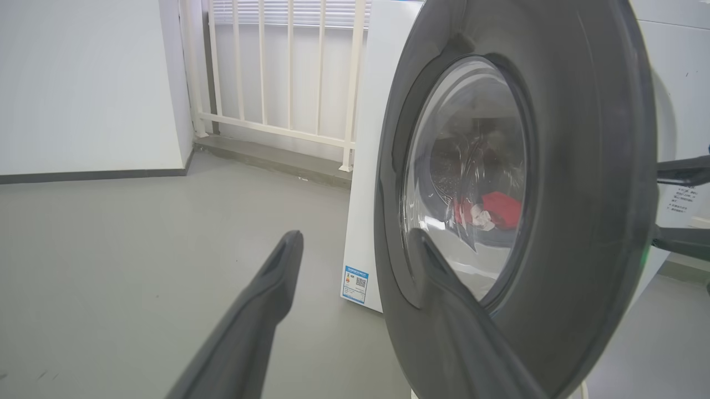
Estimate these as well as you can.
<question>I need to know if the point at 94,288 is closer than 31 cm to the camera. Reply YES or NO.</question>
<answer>NO</answer>
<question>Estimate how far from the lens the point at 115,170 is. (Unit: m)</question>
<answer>I'd estimate 1.28 m.</answer>
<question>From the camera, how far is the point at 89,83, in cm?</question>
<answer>It's 109 cm away.</answer>
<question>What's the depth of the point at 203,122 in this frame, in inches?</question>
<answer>62 in, roughly.</answer>
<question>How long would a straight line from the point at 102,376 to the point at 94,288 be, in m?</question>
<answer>My estimate is 0.30 m.</answer>
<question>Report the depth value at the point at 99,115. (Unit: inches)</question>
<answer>Around 46 in.</answer>
